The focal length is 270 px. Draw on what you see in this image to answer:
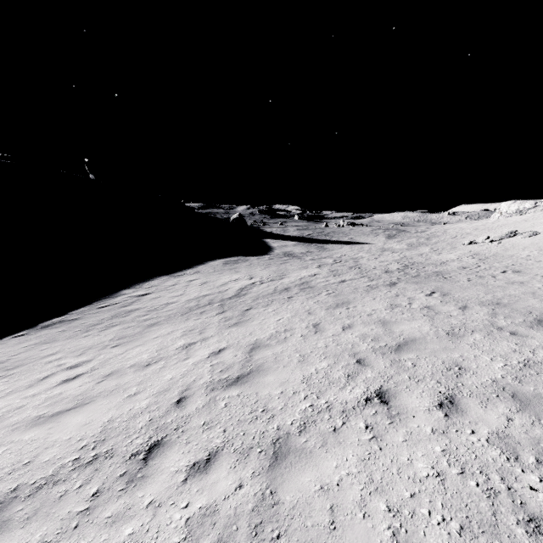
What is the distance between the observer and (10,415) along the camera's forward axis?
6316mm

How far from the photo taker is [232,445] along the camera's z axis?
4.47 metres

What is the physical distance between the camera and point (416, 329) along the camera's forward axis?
7887 millimetres

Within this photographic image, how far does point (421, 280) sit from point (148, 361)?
12.9m

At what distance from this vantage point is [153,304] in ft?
49.8

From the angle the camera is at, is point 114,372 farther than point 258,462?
Yes

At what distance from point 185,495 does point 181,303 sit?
1164 cm

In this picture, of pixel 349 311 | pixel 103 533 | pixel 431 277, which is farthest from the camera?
pixel 431 277

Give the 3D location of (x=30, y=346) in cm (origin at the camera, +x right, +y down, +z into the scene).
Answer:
(-959, 299, 1083)

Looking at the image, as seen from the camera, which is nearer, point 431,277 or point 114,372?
point 114,372

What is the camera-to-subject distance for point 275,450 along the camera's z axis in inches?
166

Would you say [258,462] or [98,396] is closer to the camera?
[258,462]

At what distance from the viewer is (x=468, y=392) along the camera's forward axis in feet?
16.1

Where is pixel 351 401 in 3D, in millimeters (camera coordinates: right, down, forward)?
(1495, 2428, 5062)

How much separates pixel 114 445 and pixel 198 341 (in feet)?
14.8

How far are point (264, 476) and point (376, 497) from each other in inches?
57.9

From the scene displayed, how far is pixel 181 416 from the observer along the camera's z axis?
5.44 m

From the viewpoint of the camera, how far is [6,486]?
4.28m

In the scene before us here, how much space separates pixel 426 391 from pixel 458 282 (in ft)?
32.1

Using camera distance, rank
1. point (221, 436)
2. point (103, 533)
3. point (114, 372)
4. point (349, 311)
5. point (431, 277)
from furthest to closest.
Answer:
point (431, 277), point (349, 311), point (114, 372), point (221, 436), point (103, 533)

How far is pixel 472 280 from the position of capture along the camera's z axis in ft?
42.8

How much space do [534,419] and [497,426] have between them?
60 cm

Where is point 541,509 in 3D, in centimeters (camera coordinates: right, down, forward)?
(288, 254, 289)
